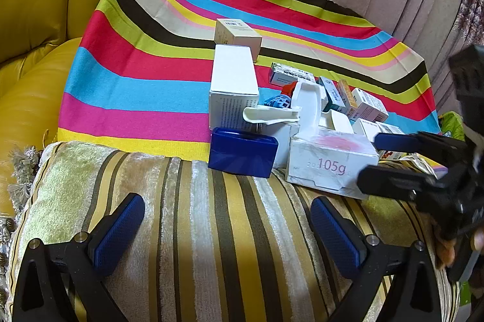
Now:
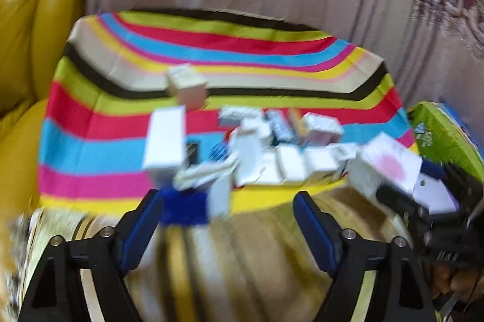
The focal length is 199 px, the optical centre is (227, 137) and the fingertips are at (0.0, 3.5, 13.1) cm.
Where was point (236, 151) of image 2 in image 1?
[297, 105]
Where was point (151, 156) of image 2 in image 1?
[216, 86]
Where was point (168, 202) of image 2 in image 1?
[228, 141]
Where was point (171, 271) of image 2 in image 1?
[230, 221]
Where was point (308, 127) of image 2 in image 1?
[358, 100]
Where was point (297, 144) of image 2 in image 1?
[346, 115]
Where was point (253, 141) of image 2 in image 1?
[314, 98]
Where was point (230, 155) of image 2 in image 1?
[292, 107]
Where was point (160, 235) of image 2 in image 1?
[215, 179]
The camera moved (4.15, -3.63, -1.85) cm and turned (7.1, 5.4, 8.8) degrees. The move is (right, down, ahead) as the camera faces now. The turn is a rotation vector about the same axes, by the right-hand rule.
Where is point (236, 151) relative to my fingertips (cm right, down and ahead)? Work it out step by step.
Match in image 1: (297, 105)
Lens distortion: too large to triangulate
Depth ≈ 22.7 cm
Right of the camera = (x - centre x) × depth / focal length = (236 - 227) × 22.7 / 199 = 1.0 cm
Down from the camera = (y - centre y) × depth / focal length = (151 - 137) × 22.7 / 199 = 1.6 cm
From the fingertips = (right, down, depth) - fingertips = (1.0, 1.6, 22.7) - (0.0, 3.5, 13.1) = (1.0, -1.9, 9.6) cm
Would the fingertips close on that exact spot? no
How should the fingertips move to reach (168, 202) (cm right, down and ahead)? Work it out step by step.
Match in image 1: (228, 141)
Lens distortion: too large to triangulate
Depth ≈ 15.9 cm
Right of the camera ≈ -5.0 cm
Down from the camera ≈ 5.6 cm
From the fingertips = (right, down, depth) - fingertips = (-5.0, 5.6, 15.9) - (0.0, 3.5, 13.1) = (-5.0, 2.1, 2.8) cm
Would the fingertips close on that exact spot? no
